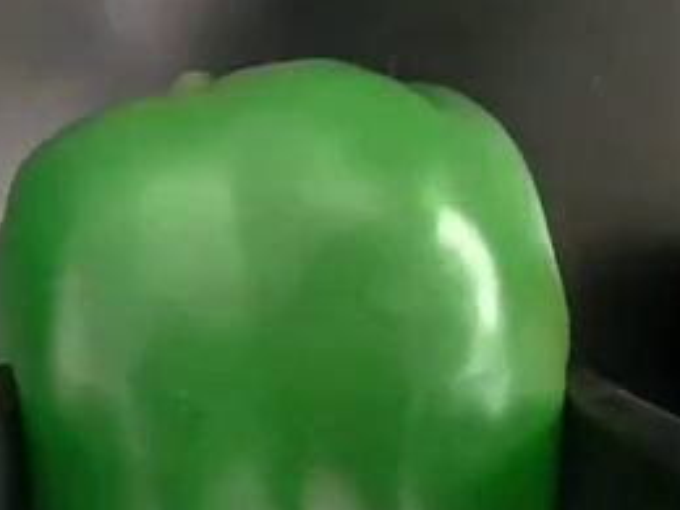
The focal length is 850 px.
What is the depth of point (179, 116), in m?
0.09
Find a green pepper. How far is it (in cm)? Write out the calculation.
Location: (283, 393)
Opposite edges: (31, 450), (567, 332)
Size in pixels = sqrt((567 - 31)^2 + (450 - 332)^2) = 549 px
Physical size: about 5.9 cm
Depth = focal length * physical size / size in pixels = 850 * 5.9 / 549 = 9.1 cm
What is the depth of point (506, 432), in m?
0.09
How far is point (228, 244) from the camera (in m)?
0.08
